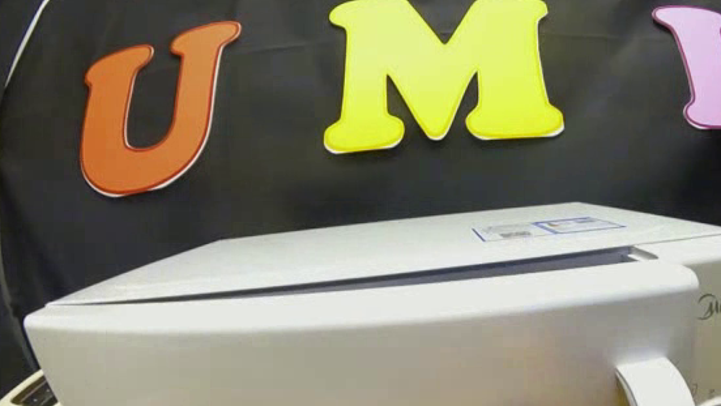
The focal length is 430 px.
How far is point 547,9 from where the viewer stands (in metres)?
0.578

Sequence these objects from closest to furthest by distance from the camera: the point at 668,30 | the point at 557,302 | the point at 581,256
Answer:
1. the point at 557,302
2. the point at 581,256
3. the point at 668,30

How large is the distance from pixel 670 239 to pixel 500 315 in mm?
106

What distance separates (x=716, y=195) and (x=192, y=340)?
2.413ft

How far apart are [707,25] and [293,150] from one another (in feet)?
2.465

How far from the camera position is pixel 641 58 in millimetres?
542

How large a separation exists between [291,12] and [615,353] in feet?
2.219

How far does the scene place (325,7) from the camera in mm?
610

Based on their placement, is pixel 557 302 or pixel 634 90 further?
pixel 634 90

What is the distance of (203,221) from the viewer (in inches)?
23.17

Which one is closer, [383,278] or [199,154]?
[383,278]

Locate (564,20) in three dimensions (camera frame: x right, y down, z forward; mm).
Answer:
(293, -357, 572)

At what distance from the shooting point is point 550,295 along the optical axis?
122 mm

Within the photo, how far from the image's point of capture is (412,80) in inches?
23.38

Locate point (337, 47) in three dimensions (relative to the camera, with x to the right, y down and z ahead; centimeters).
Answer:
(-5.6, -26.4, 60.5)

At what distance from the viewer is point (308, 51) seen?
0.606 meters

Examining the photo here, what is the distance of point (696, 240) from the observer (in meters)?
0.145

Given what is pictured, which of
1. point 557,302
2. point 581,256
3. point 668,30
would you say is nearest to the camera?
point 557,302

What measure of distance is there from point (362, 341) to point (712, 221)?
674 millimetres

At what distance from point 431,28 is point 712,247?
57.1cm

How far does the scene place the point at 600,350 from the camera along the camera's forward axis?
0.117m

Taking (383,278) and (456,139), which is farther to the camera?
(456,139)

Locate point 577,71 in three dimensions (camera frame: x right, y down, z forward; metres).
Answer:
(0.315, -0.249, 0.564)
